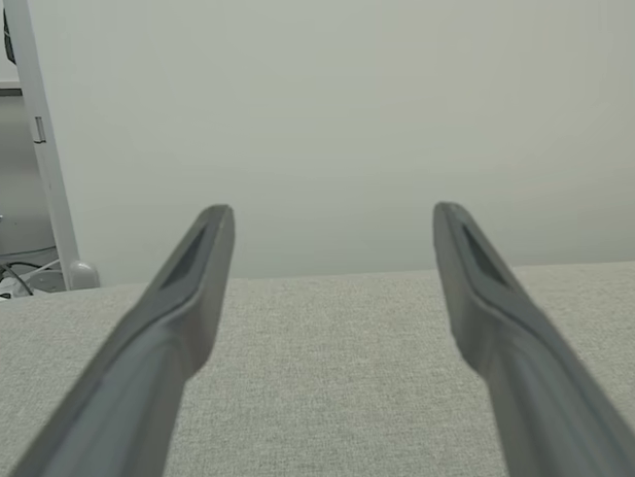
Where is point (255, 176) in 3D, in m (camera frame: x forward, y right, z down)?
(0.572, -0.071, -0.071)

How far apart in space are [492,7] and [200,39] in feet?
1.018

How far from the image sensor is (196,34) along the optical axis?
0.495 metres

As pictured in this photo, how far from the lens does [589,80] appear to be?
55.6 centimetres

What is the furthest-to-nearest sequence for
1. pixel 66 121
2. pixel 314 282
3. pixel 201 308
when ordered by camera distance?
1. pixel 66 121
2. pixel 314 282
3. pixel 201 308

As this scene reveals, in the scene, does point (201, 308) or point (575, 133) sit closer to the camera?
point (201, 308)

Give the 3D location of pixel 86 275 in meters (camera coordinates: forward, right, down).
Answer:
(0.617, -0.282, 0.045)

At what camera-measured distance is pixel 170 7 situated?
481 millimetres

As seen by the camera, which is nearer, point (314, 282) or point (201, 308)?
point (201, 308)

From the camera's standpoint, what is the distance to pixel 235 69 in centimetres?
51.5

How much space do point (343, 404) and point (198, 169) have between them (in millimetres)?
341

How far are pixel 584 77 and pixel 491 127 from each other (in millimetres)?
117

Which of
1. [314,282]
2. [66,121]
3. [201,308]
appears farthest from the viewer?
[66,121]

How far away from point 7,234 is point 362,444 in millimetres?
1259

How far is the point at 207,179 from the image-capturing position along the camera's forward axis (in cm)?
56.9

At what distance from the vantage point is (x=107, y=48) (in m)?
0.493

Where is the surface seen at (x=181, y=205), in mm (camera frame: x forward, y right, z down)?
(582, -158, -39)

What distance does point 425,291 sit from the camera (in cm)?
42.1

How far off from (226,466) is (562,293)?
29.6cm

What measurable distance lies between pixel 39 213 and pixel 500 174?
4.053ft

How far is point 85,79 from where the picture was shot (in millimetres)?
506

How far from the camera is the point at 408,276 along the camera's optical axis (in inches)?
17.49
